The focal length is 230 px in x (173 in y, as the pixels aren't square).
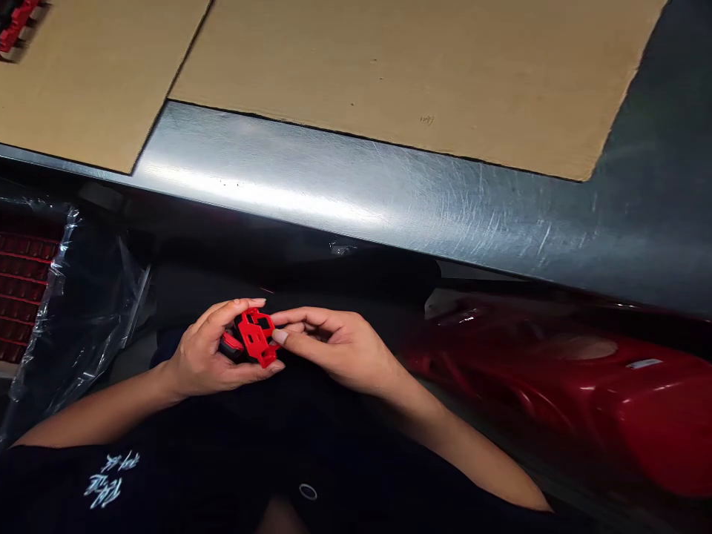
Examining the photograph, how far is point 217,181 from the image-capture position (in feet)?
0.652

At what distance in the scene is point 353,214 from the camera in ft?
0.837

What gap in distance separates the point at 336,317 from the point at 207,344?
11.8 cm

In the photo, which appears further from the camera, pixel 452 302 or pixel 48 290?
pixel 452 302

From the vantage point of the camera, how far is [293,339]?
20.3 centimetres

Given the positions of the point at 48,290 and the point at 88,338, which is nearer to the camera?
the point at 48,290

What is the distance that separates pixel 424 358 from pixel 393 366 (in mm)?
945

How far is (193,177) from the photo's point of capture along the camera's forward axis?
0.618 ft

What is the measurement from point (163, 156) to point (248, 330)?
24.1 cm

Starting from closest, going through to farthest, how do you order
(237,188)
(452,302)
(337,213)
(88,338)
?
(237,188), (337,213), (88,338), (452,302)

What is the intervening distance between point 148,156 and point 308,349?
0.284 m

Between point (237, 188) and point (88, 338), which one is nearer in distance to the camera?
point (237, 188)

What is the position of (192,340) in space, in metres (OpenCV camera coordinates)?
(-0.133, 0.090, 0.174)

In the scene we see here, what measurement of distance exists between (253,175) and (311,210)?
0.074 meters

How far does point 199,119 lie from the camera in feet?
0.619

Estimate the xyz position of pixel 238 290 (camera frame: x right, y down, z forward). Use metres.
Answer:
(-0.322, 0.099, 0.645)

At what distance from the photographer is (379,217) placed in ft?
0.871

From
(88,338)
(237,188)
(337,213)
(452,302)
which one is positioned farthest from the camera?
(452,302)

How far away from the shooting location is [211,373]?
17.8cm

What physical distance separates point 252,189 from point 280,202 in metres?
0.033

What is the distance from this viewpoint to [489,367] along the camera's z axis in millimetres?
1082

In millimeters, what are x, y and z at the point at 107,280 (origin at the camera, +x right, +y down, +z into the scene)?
(-432, 39, 293)

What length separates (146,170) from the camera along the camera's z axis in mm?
168
